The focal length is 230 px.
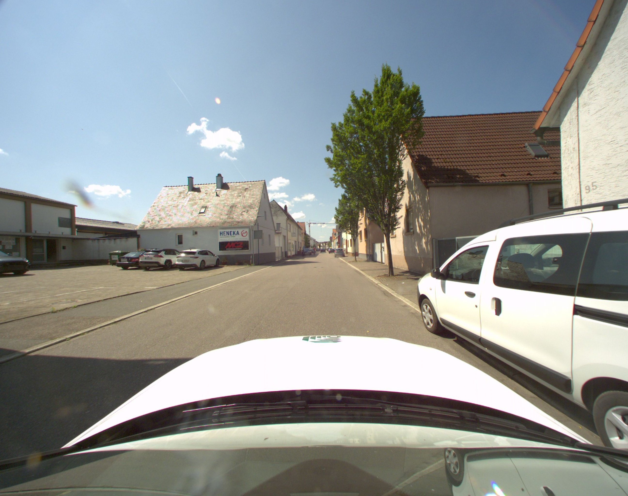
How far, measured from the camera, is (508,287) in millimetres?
2388

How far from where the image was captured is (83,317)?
5.63m

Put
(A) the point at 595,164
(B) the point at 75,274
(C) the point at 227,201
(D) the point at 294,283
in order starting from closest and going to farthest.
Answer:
(A) the point at 595,164, (D) the point at 294,283, (B) the point at 75,274, (C) the point at 227,201

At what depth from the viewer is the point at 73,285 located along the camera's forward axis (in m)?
10.8

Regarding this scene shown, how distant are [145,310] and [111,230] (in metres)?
33.8

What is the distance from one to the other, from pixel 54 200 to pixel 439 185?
117ft

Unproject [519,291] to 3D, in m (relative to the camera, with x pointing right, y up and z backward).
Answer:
(1.93, -0.43, -2.26)

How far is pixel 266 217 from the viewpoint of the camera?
27.6 m

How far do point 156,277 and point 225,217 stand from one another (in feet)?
37.3

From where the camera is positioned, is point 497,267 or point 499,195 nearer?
point 497,267

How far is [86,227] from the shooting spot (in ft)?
91.8

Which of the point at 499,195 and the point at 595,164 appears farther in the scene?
the point at 499,195

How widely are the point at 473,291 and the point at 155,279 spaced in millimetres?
14693

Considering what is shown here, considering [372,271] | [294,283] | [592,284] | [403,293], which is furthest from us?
[372,271]

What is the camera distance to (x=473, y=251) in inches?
126

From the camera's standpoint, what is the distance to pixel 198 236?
918 inches

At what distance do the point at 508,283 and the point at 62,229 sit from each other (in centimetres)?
3448

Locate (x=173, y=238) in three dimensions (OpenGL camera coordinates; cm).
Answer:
(-1446, 83, -2352)

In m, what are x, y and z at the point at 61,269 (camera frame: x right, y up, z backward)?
(-20.76, -1.85, -19.01)

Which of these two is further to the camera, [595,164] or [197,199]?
[197,199]

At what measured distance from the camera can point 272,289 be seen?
8.82 meters

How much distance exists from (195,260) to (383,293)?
15290mm

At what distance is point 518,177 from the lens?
35.4 feet
